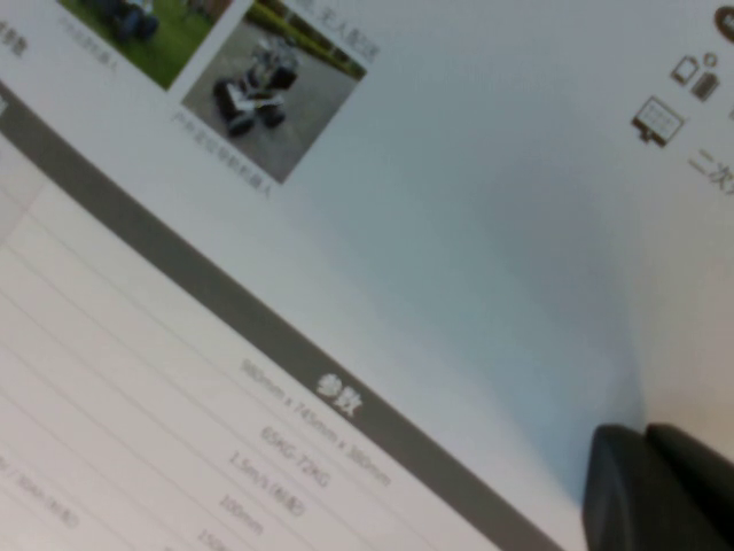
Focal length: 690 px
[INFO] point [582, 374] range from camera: 0.125 m.
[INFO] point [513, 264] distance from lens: 0.127 m.
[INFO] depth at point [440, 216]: 0.129 m.
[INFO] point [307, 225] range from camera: 0.132 m.
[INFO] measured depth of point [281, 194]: 0.133 m.
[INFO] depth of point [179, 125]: 0.136 m.
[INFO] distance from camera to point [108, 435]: 0.139 m.
